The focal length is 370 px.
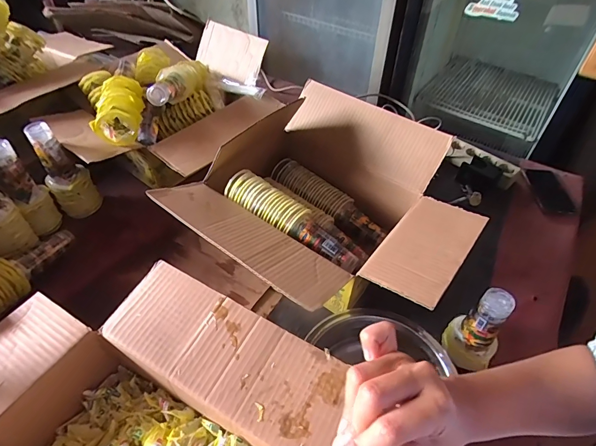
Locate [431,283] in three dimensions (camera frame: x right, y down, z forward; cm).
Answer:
(19.0, 8.6, 53.3)

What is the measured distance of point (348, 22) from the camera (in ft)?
4.04

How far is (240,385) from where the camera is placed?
43.3 cm

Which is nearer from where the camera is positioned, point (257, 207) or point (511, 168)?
point (257, 207)

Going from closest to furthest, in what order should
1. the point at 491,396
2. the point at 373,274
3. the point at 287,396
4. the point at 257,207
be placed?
the point at 491,396, the point at 287,396, the point at 373,274, the point at 257,207

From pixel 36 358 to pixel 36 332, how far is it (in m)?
0.04

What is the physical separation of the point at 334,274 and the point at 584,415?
312 mm

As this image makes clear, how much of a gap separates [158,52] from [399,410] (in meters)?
0.98

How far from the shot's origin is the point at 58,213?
0.77 meters

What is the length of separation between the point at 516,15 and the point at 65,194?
115.5 cm

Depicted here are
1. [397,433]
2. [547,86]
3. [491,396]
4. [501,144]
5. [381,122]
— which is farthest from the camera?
[547,86]

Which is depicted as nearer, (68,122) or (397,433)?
(397,433)

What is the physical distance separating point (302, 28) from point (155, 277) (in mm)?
1065

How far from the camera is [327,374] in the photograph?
0.44 metres

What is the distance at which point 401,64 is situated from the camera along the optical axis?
109.0 cm

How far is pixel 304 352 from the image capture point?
452mm

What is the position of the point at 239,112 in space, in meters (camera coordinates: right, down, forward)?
(-0.134, -0.254, 0.855)

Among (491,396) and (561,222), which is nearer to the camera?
(491,396)

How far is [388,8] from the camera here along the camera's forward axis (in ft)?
3.37

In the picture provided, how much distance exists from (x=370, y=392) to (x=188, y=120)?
0.80 m

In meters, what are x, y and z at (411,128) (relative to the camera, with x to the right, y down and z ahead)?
(0.215, -0.179, 0.708)

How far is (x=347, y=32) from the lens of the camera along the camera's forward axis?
1.25 meters

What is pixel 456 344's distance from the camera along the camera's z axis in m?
0.59
